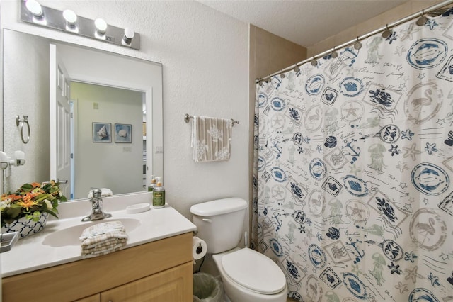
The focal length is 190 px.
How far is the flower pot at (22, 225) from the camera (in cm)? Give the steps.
Opposite edges: (1, 231), (48, 216)
Physical size ≈ 21.7 cm
Size in pixels = √((48 − 1)² + (231 − 216)²) = 49 px
Distance from the camera = focal length × physical size ÷ size in pixels = 190 × 21.7 ÷ 49 = 84.1 cm
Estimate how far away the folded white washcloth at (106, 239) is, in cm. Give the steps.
Opposite edges: (80, 245), (127, 235)
Physical size ≈ 19.5 cm
Size in pixels = √((127 − 80)² + (245 − 235)²) = 48 px
Distance from the camera = focal length × physical size ÷ size in pixels = 190 × 19.5 ÷ 48 = 77.2 cm
